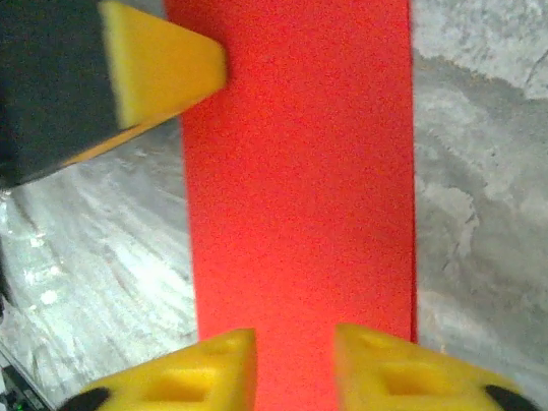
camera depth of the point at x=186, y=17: 6 inches.
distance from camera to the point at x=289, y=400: 6 inches.
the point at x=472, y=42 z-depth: 3 inches.
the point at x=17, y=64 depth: 4 inches.
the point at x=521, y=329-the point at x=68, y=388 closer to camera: The point at x=521, y=329.
